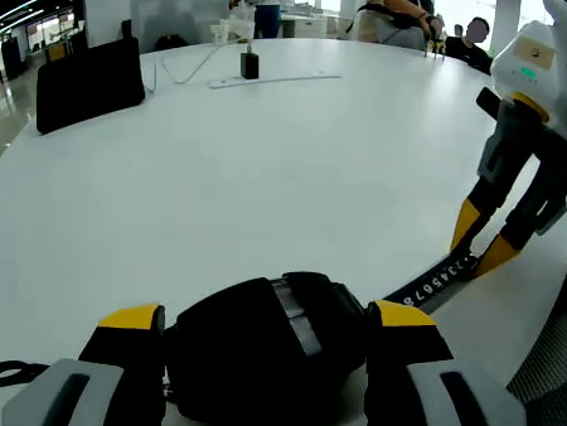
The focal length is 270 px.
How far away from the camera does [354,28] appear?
1.323 meters

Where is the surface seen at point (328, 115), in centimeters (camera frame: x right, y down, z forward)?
(7.0, -15.0, 39.0)

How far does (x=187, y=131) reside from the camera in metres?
0.335

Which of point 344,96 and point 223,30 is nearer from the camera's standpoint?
point 344,96

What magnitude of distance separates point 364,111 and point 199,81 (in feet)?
1.148

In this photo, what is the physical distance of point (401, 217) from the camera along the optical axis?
0.782 ft

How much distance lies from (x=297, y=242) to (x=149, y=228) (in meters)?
0.128

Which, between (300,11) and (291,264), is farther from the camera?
(300,11)

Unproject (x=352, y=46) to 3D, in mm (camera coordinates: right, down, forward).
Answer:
(310, -718, 975)

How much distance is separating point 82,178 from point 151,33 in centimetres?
96.6

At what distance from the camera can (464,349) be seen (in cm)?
14.3

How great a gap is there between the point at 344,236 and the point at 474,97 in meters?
0.759

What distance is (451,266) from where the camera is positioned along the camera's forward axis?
18.1cm

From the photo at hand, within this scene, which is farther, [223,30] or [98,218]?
[223,30]

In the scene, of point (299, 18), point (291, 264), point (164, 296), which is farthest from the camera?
point (299, 18)

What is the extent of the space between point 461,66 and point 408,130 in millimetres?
1305

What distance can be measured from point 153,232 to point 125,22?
521.7cm

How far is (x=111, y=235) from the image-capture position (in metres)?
0.202

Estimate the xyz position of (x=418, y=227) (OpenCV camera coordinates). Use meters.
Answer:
(0.127, 0.016, 0.229)

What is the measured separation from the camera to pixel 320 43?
0.943 meters

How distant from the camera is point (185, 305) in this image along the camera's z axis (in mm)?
168

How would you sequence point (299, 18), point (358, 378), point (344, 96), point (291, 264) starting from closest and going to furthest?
point (358, 378) < point (291, 264) < point (344, 96) < point (299, 18)

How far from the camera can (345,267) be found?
0.650 feet
